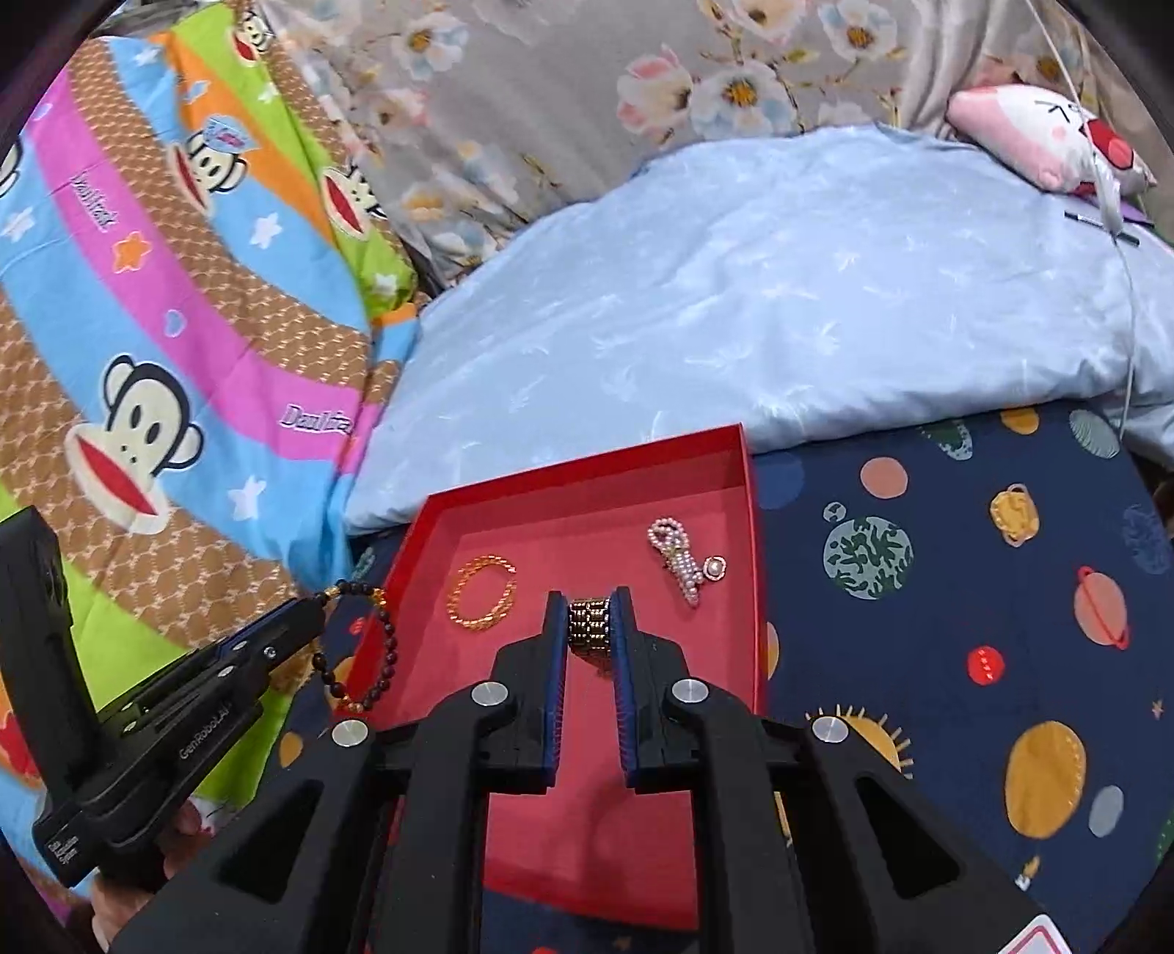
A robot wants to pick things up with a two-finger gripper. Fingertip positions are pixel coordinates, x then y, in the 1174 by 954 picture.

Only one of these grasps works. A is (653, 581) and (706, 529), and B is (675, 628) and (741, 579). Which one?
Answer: A

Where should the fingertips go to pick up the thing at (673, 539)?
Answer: [[651, 577], [710, 540]]

